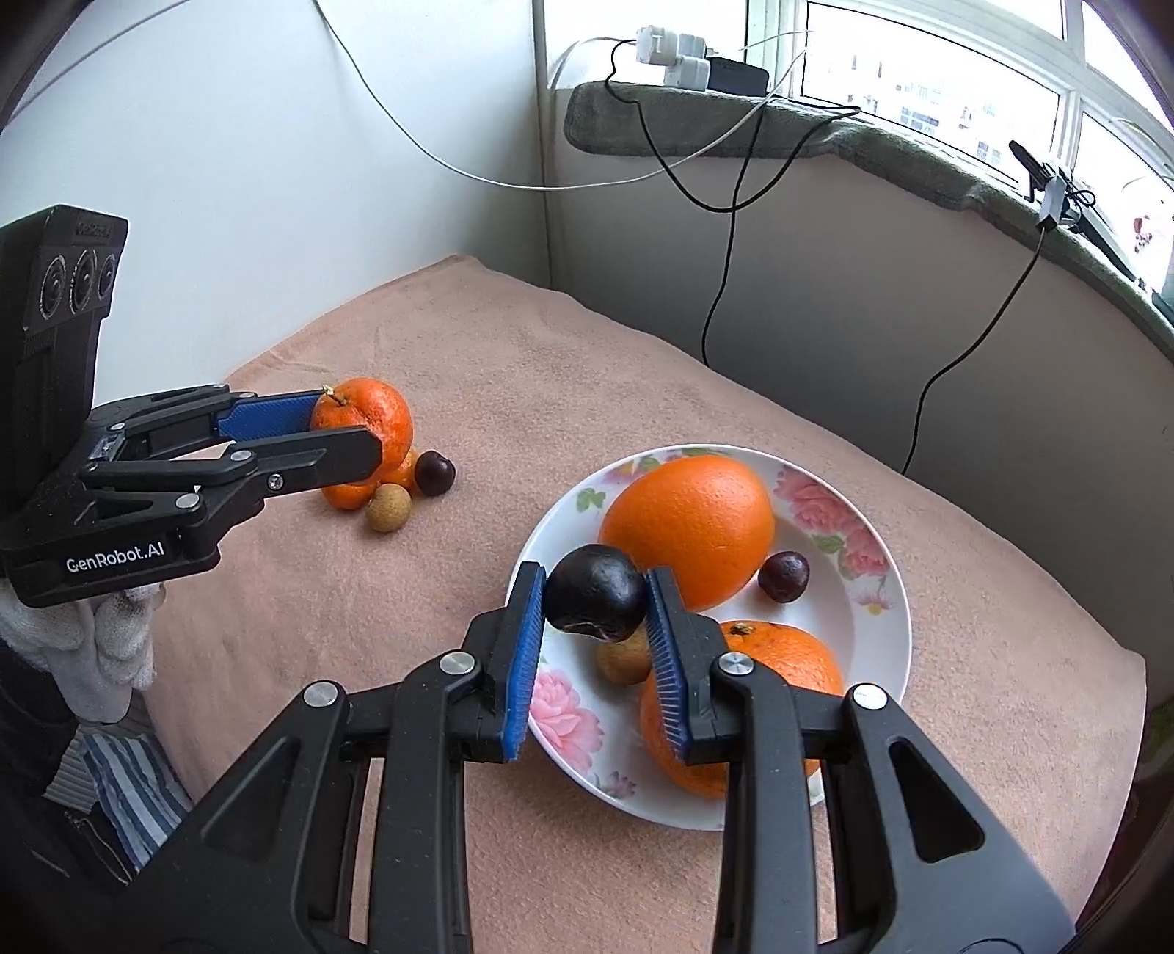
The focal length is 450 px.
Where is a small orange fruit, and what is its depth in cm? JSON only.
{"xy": [698, 518], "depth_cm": 15.8}
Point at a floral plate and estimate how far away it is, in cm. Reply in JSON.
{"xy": [853, 604], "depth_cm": 17.6}
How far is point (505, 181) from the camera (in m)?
0.452
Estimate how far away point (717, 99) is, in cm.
29.1
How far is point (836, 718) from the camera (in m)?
0.064
